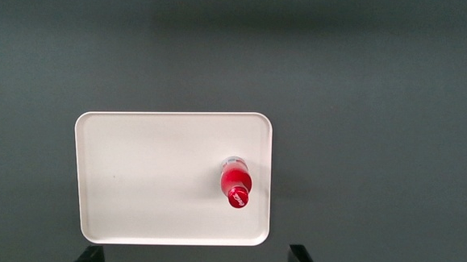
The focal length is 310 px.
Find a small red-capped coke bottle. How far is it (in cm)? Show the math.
Location: (236, 181)
Edges: (221, 182), (251, 182)
Size in the image = 251 - 221 = 30 px
Actual size ≈ 4.5 cm
Depth = focal length · actual size / size in the image = 310 · 4.5 / 30 = 46.5 cm
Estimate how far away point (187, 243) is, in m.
0.635
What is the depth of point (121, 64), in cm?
59.1
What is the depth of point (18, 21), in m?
0.582
